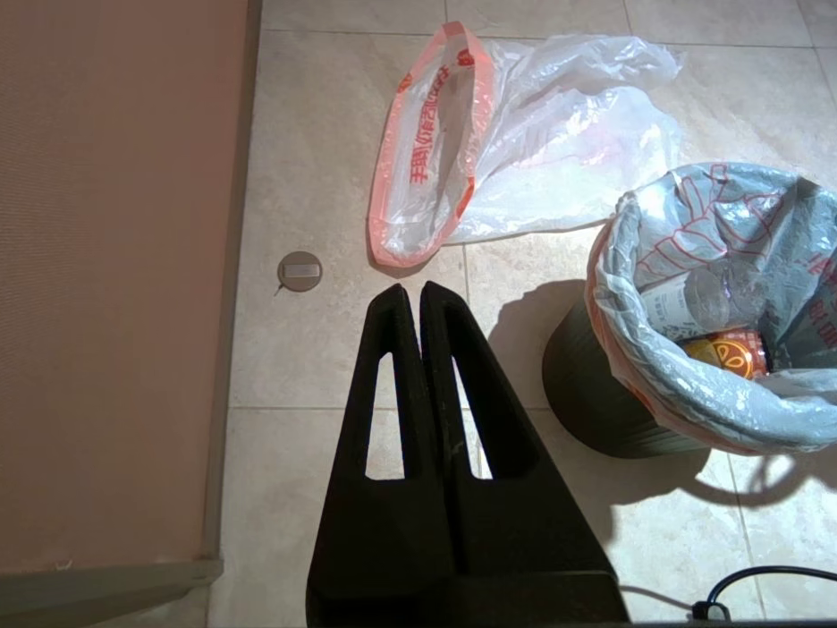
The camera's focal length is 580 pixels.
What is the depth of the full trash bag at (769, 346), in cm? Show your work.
Actual size: about 24.6 cm
Opposite edges: (664, 174), (830, 445)
Size in the image = sqrt((830 - 664)^2 + (445 - 174)^2) = 318 px
Depth = focal length * actual size / size in the image = 580 * 24.6 / 318 = 44.9 cm
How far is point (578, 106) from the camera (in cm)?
84.0
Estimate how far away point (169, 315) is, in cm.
50.8
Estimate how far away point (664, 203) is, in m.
0.495
